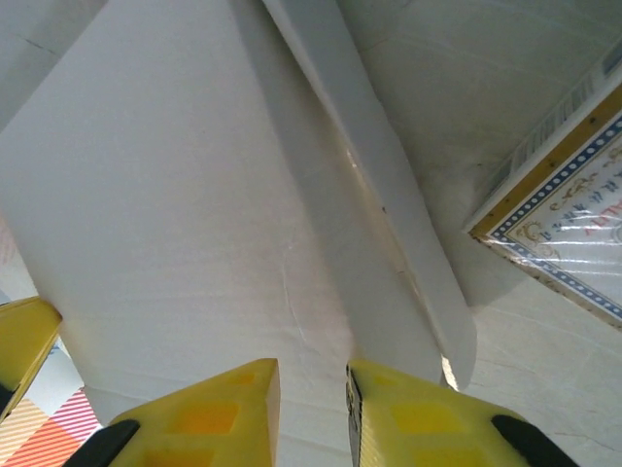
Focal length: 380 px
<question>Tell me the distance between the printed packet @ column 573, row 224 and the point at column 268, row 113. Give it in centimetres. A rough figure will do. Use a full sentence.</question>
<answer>Measured in 3D, the distance from the printed packet @ column 573, row 224 to the point at column 268, row 113 is 7 cm.</answer>
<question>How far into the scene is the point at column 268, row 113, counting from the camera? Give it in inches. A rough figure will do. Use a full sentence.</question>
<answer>Along the camera's viewing axis, the point at column 268, row 113 is 4 in out.</answer>
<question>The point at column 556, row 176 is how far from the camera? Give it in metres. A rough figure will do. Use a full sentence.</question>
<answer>The z-distance from the camera to the point at column 556, row 176 is 0.08 m.</answer>
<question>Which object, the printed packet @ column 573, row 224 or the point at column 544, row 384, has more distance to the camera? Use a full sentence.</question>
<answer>Of the printed packet @ column 573, row 224 and the point at column 544, row 384, the more distant from the viewpoint is the point at column 544, row 384.</answer>
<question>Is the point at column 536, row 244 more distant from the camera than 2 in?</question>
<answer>Yep.</answer>
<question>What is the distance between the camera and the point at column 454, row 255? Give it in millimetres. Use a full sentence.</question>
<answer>The estimated depth of the point at column 454, row 255 from the camera is 122 mm.</answer>
